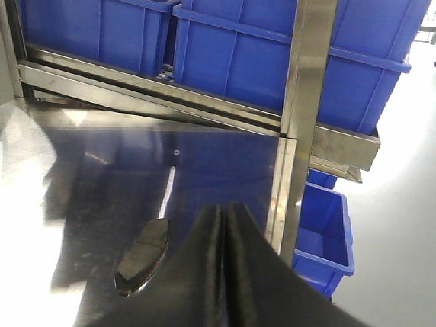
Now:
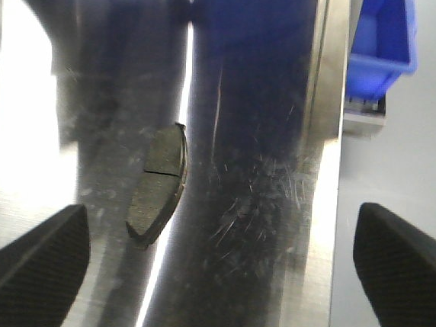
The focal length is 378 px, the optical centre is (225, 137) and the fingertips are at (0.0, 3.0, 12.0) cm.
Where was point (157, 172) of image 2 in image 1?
[146, 244]
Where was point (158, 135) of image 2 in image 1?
[150, 222]
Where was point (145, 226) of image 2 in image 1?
[131, 274]
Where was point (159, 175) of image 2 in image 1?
[148, 246]
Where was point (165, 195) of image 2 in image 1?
[150, 257]
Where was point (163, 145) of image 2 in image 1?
[154, 228]
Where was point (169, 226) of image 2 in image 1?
[148, 283]
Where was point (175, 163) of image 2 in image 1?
[161, 240]
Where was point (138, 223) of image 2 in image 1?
[126, 272]
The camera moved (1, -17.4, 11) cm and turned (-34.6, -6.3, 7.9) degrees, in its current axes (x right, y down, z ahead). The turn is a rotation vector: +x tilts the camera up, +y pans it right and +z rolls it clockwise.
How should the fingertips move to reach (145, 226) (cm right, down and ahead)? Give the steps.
In image 1: (131, 274)
Lens distortion: small
With the camera's turn undone = (131, 274) rotated by (34.6, 6.3, -7.9) degrees = (181, 46)
Parallax in y = 46 - 226 = -180 px
Pixels from centre = 46 - 137 = -91 px
Depth = (focal length * move down - pixels from centre * move ahead) / parallax = (378 * (-17.4) - (-91) * 11) / (-180) = (-6577.2 - (-1001)) / (-180) = -5576.2 / (-180) = 31.0 cm
Right of the camera = (x - centre x) * depth / focal length = (145 - 225) * 31.0 / 378 = -6.6 cm
Down from the camera = (y - centre y) * depth / focal length = (226 - 137) * 31.0 / 378 = 7.3 cm
From the fingertips = (right, down, depth) - fingertips = (-6.6, 7.3, 31.0) - (0.0, 3.0, 12.0) = (-6.6, 4.3, 19.0) cm
Would the fingertips close on that exact spot? no
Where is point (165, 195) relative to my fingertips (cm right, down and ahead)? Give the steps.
In image 1: (150, 257)
Lens distortion: small
With the camera's turn undone = (150, 257) rotated by (34.6, 6.3, -7.9) degrees = (195, 28)
Parallax in y = 28 - 195 = -167 px
Pixels from centre = 28 - 137 = -109 px
Depth = (focal length * move down - pixels from centre * move ahead) / parallax = (378 * (-17.4) - (-109) * 11) / (-167) = (-6577.2 - (-1199)) / (-167) = -5378.2 / (-167) = 32.2 cm
Right of the camera = (x - centre x) * depth / focal length = (165 - 225) * 32.2 / 378 = -5.1 cm
Down from the camera = (y - centre y) * depth / focal length = (195 - 137) * 32.2 / 378 = 4.9 cm
From the fingertips = (right, down, depth) - fingertips = (-5.1, 4.9, 32.2) - (0.0, 3.0, 12.0) = (-5.1, 1.9, 20.2) cm
Would the fingertips close on that exact spot? no
